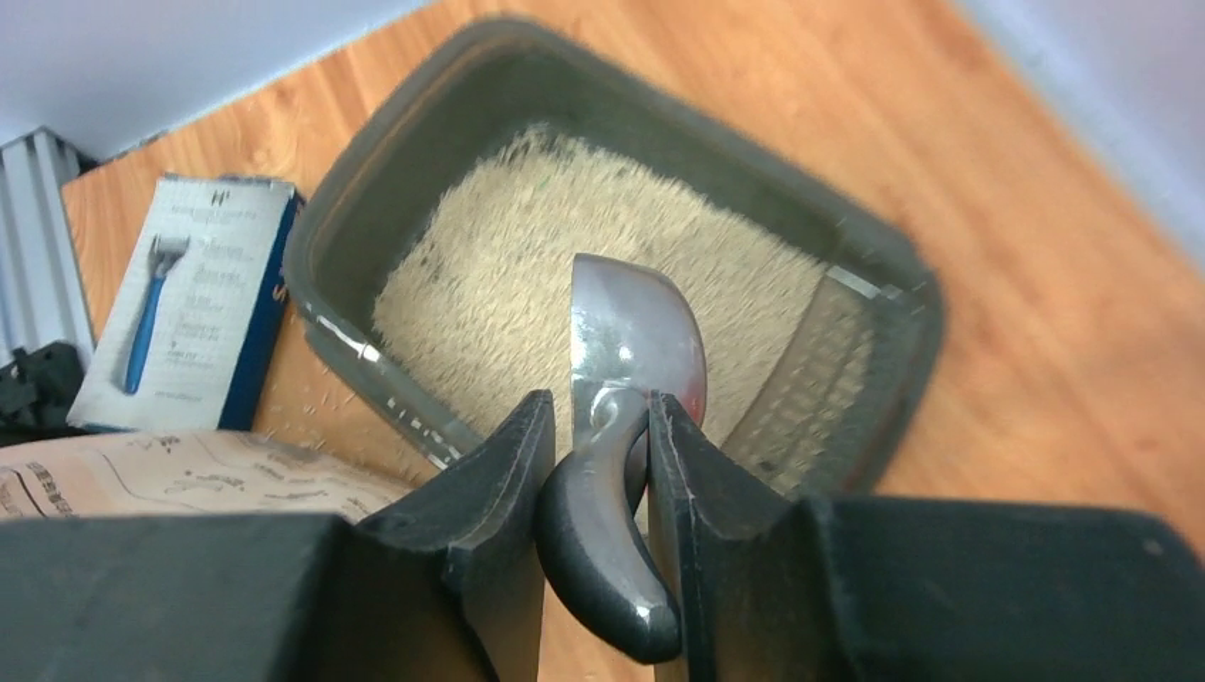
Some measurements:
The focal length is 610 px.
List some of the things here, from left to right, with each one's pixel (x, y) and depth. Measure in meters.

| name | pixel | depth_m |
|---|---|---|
| white and blue box | [192, 327] | 0.419 |
| black plastic part | [593, 553] | 0.096 |
| gray plastic litter box | [840, 398] | 0.318 |

